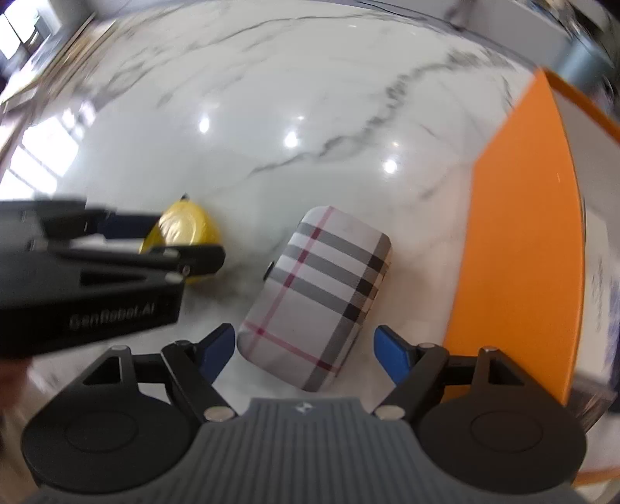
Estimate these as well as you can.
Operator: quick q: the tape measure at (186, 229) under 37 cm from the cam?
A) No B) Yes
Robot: B
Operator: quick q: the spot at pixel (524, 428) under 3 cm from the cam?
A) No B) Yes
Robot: A
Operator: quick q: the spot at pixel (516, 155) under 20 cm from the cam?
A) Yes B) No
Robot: A
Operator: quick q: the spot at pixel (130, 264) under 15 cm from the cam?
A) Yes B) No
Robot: A
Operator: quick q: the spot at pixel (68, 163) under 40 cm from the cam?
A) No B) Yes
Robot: B
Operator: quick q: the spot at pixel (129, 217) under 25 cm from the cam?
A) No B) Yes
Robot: B
